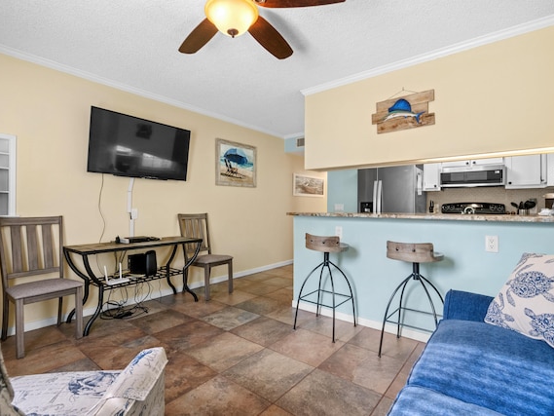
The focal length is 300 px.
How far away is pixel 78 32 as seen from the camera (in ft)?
7.93

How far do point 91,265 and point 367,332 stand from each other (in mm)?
2908

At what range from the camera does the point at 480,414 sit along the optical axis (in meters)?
0.92

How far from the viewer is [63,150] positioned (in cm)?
305

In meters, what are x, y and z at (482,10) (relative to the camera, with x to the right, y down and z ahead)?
(1.47, -1.41, 2.07)

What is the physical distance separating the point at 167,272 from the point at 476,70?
144 inches

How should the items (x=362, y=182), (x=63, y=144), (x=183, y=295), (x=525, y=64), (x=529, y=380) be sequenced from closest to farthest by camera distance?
1. (x=529, y=380)
2. (x=525, y=64)
3. (x=63, y=144)
4. (x=183, y=295)
5. (x=362, y=182)

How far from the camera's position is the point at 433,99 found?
105 inches

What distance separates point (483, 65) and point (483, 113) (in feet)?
1.32

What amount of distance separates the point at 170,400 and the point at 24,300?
4.87 ft

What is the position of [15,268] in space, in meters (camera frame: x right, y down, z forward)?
(-2.30, 0.53, 2.66)

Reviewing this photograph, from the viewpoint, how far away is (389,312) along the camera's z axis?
2.71m

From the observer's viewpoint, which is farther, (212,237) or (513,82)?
(212,237)

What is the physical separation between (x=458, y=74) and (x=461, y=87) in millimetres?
119

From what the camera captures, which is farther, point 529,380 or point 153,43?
point 153,43

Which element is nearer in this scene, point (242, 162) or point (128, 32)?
point (128, 32)

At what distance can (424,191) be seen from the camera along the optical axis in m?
4.37

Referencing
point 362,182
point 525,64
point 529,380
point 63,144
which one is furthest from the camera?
point 362,182

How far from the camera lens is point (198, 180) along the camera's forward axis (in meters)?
4.25

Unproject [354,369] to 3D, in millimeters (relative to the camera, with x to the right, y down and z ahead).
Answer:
(551, 1141, 2077)

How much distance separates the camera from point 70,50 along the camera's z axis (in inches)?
106

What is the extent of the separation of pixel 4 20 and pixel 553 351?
4008mm

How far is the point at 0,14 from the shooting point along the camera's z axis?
222cm
